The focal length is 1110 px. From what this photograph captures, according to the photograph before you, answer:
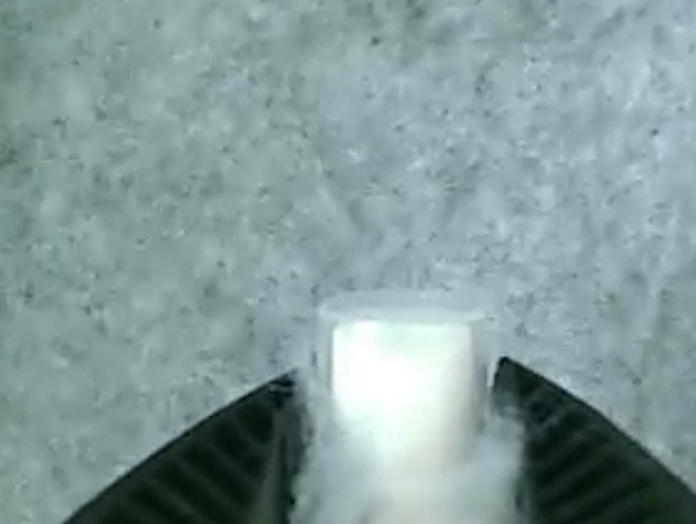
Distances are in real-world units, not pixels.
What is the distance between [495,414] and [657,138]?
1.77 inches

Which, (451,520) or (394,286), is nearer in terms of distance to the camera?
(451,520)

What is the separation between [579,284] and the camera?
15.2 cm

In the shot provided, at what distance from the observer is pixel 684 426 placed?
15.2cm

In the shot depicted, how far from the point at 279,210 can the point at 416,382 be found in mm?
54

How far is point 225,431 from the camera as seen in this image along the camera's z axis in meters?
0.120

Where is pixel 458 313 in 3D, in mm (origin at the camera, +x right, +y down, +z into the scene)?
(12, 6, 120)

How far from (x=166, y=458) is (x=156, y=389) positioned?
6.7cm

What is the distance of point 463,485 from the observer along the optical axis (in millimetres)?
117

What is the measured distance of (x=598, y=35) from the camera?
0.466 ft

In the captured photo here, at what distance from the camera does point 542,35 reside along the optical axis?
14.4 centimetres

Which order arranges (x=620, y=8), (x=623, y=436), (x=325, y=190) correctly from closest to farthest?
(x=623, y=436) < (x=620, y=8) < (x=325, y=190)

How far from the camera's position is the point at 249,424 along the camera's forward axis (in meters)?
0.123

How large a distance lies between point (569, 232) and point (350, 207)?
31 mm

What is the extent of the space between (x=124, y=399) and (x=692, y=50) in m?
0.103

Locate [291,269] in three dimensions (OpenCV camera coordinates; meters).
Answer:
(-0.008, 0.001, 0.166)

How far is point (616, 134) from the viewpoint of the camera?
5.70 inches

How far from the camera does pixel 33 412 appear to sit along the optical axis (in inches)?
7.43

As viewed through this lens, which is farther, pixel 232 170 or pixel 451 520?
pixel 232 170

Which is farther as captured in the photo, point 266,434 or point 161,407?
point 161,407

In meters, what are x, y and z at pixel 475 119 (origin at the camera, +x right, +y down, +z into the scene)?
(0.017, -0.019, 0.150)

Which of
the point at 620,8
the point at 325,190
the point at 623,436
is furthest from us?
the point at 325,190
